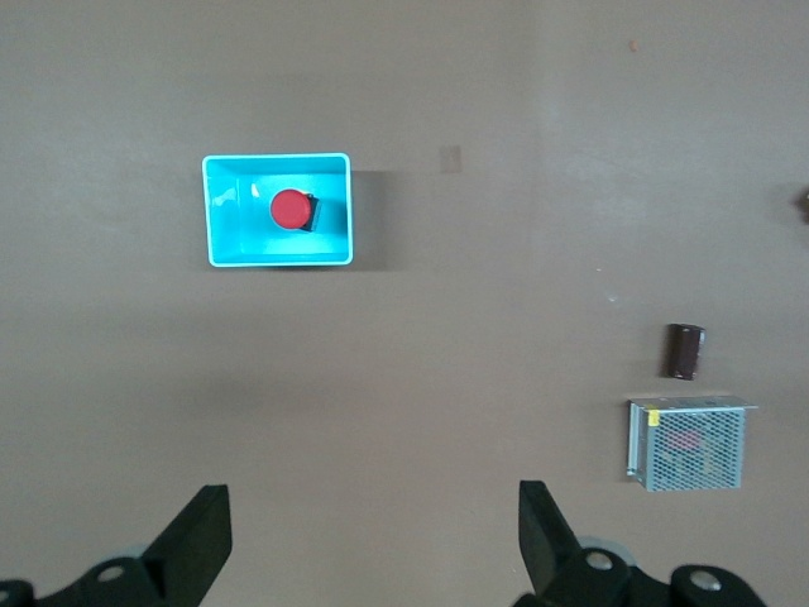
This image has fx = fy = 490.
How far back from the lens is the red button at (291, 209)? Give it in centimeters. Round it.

47 centimeters

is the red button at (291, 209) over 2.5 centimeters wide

yes

